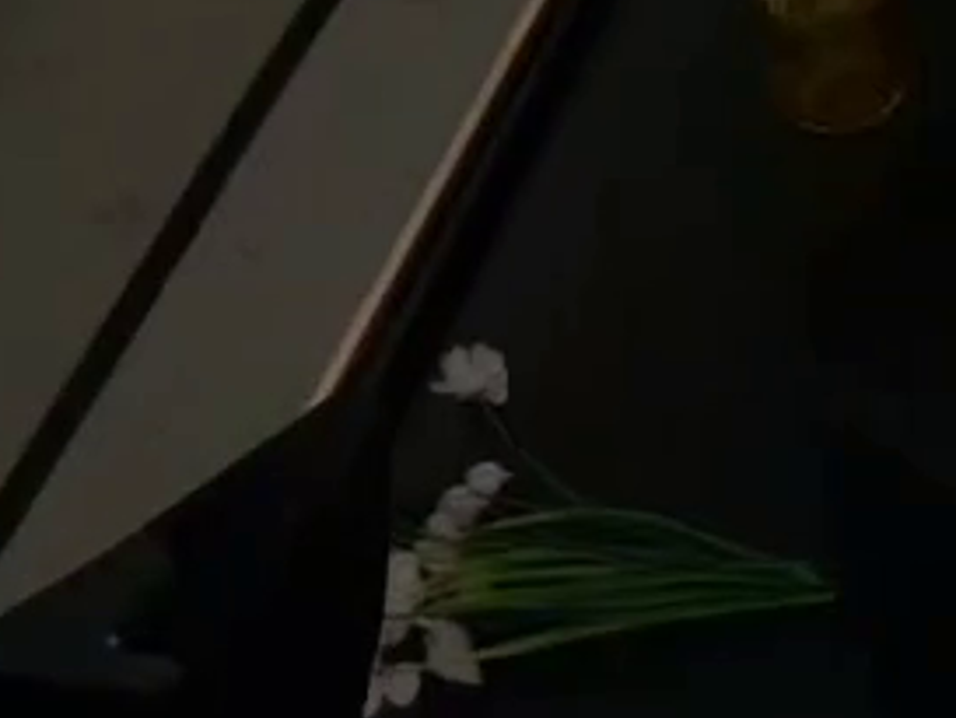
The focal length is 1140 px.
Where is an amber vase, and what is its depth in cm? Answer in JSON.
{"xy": [838, 33], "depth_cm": 46.1}
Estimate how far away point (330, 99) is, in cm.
182.5
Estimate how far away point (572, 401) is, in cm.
47.6
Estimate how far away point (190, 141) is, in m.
1.877
